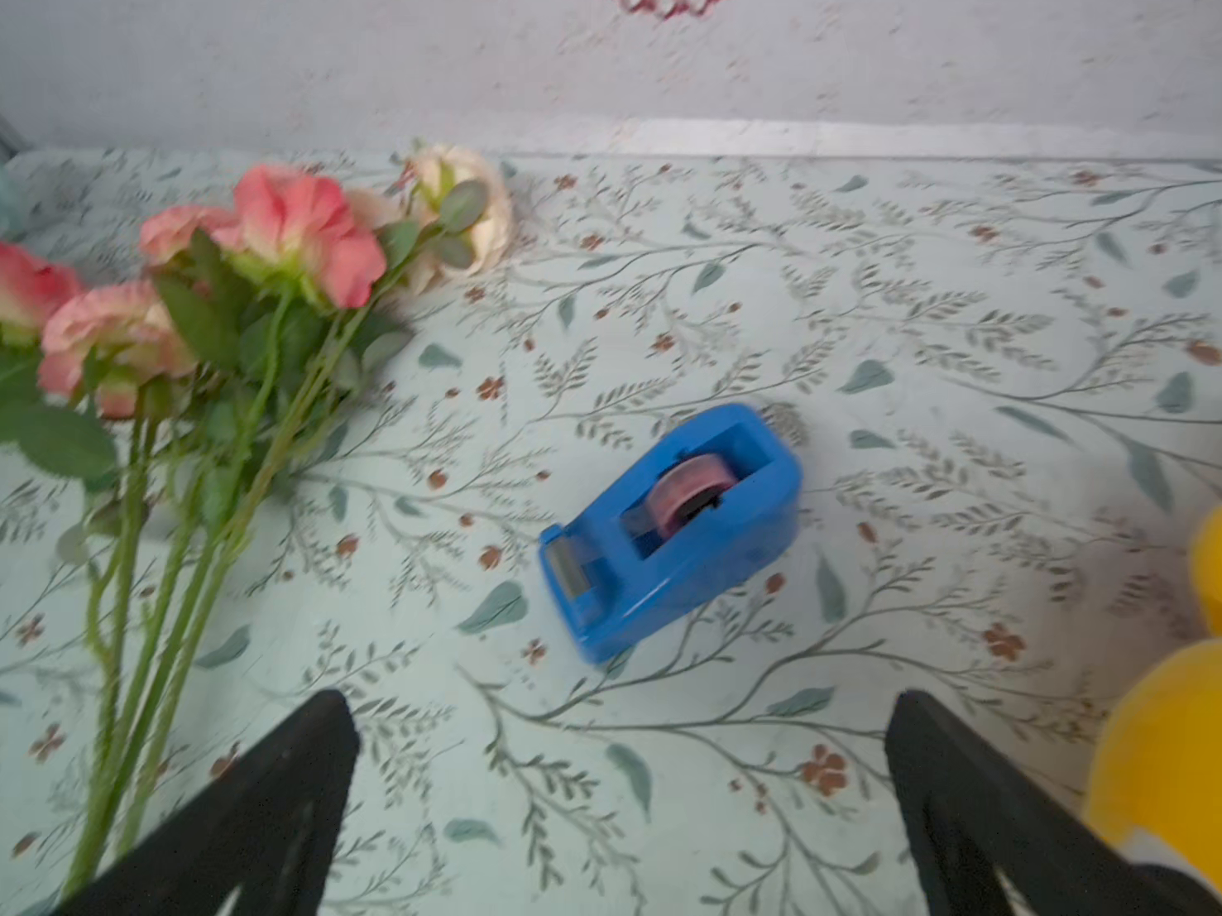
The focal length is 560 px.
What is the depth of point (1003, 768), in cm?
7.5
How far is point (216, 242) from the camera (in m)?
0.308
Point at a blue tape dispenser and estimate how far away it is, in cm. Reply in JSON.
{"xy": [688, 525], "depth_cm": 22.9}
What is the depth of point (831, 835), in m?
0.203
